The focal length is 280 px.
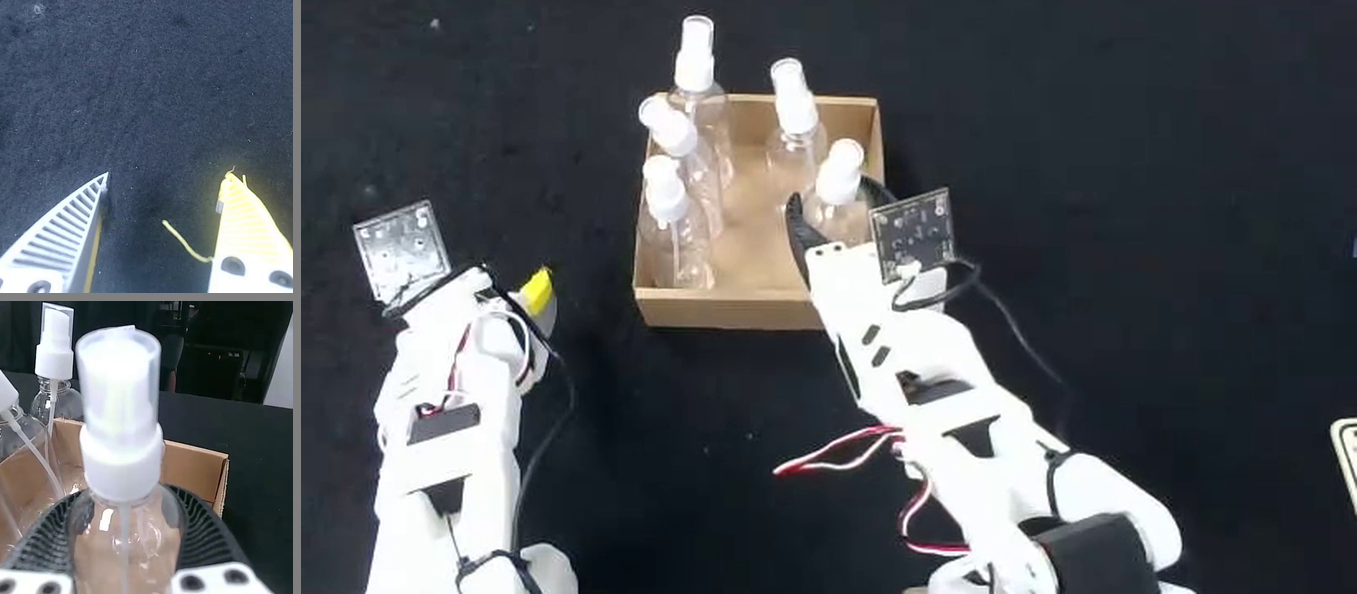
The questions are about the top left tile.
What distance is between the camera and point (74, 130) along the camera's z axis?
199 millimetres

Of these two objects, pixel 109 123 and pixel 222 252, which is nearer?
pixel 222 252

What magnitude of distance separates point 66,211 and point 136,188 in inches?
3.18

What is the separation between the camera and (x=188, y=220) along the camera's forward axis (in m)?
0.176

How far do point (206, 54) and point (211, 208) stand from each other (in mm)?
131

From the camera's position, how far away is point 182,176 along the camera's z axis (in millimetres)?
188

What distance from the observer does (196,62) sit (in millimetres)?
231

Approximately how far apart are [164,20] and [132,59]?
52mm

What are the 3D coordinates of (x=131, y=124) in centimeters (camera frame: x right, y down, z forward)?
(-1.1, -1.6, 20.4)

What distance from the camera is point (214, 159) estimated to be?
0.641 ft

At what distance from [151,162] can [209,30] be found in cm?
13.4

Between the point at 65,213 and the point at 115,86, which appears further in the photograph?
the point at 115,86

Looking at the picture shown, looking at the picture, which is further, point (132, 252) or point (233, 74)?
point (233, 74)

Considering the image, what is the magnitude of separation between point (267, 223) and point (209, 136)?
10.8 centimetres

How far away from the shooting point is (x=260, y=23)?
0.800ft

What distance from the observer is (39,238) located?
9.3cm

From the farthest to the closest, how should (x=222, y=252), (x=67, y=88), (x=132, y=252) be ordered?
(x=67, y=88), (x=132, y=252), (x=222, y=252)

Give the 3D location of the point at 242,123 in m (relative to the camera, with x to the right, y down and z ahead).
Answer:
(0.071, -0.017, 0.209)

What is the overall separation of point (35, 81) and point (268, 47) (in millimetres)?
192

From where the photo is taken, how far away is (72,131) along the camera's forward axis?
7.83 inches

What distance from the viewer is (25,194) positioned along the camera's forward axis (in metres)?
0.177

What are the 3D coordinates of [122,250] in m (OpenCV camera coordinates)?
(-0.014, 0.062, 0.167)

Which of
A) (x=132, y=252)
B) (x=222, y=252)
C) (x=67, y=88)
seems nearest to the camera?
(x=222, y=252)
